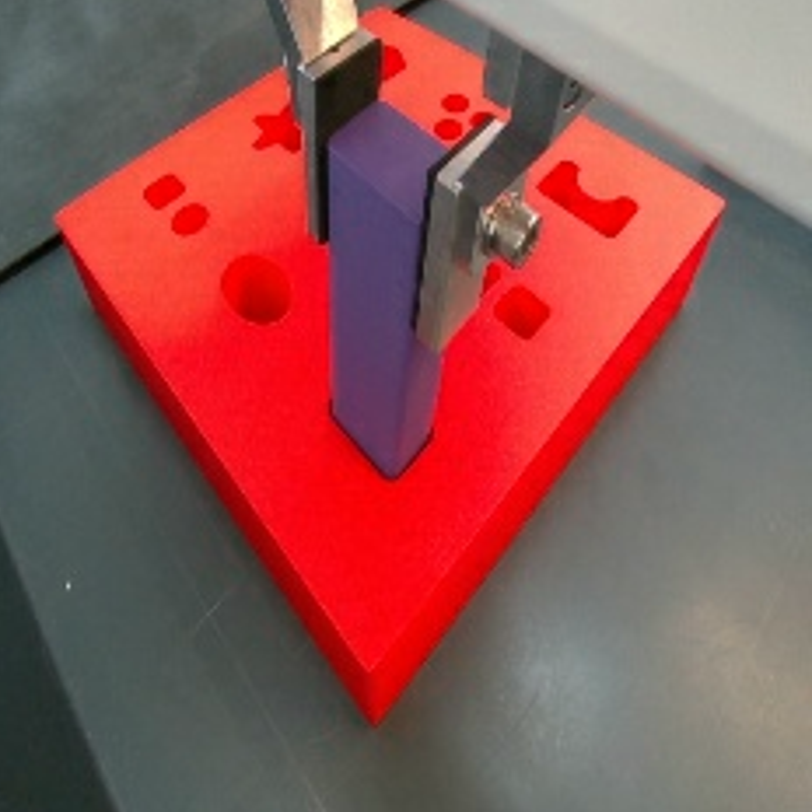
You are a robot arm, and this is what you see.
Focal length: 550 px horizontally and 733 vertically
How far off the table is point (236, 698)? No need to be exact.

0.00 m

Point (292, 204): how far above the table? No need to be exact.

0.05 m

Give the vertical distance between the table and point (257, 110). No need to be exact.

0.05 m

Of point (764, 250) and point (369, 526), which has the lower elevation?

Point (764, 250)

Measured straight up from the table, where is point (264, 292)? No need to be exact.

0.03 m

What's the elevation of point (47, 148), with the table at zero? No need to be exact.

0.03 m

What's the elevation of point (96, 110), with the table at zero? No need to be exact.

0.04 m

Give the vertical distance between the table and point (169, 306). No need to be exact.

0.05 m

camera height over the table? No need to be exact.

0.21 m

